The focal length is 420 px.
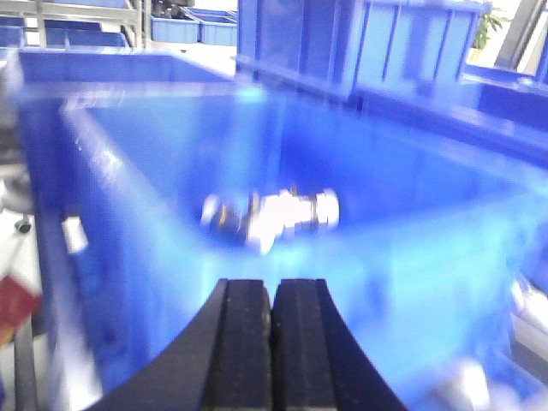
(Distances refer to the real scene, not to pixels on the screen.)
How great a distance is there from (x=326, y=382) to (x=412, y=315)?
0.723ft

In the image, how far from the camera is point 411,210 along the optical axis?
0.45 metres

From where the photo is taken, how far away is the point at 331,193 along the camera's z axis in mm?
545

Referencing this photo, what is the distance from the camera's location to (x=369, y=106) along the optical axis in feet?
2.22

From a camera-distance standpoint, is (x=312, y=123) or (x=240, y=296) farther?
(x=312, y=123)

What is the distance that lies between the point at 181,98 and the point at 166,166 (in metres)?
0.09

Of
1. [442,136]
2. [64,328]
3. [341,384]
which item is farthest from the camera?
[442,136]

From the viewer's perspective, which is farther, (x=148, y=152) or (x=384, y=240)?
(x=148, y=152)

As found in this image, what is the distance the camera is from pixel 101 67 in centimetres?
88.4

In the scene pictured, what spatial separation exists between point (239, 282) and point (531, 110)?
84.1cm

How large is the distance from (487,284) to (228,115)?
392 mm

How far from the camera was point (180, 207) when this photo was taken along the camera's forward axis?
1.874 ft

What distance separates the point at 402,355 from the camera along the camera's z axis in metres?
0.30

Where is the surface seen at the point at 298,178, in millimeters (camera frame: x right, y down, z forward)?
(47, -10, 612)

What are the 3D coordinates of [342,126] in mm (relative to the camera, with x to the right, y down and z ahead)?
(98, -77, 545)

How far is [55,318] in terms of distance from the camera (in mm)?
371

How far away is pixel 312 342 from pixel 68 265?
17.15 inches

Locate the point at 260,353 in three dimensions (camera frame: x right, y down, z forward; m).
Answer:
(-0.001, 0.033, 0.083)

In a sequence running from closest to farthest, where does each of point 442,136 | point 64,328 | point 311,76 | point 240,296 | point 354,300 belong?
point 240,296 → point 354,300 → point 64,328 → point 442,136 → point 311,76

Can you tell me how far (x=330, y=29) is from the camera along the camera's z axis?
71.4cm

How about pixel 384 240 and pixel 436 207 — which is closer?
pixel 384 240

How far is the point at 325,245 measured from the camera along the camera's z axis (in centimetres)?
22.3

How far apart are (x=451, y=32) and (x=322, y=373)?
0.80 m
